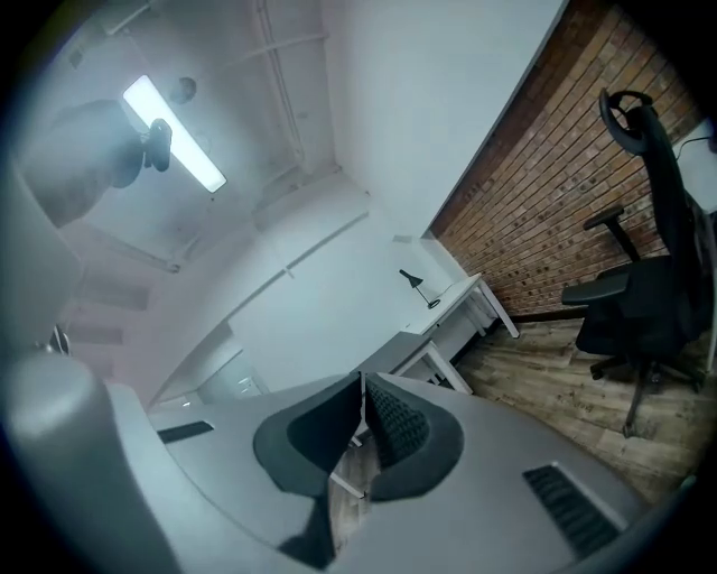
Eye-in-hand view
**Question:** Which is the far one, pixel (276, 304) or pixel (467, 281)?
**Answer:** pixel (276, 304)

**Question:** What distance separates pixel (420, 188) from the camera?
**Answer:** 1.26 m

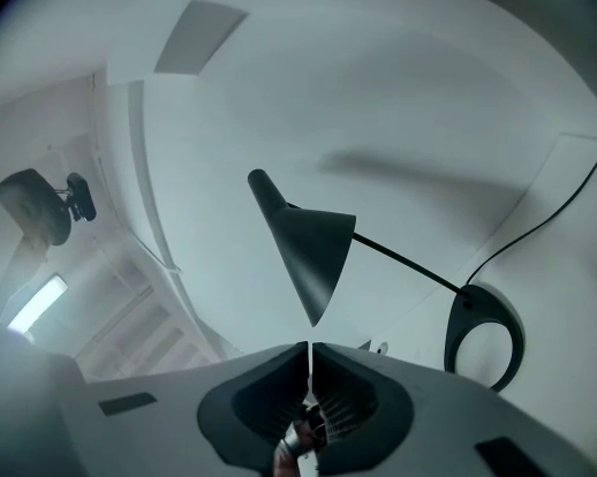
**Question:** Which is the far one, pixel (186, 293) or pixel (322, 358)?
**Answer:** pixel (186, 293)

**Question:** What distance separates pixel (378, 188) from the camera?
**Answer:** 0.32 m

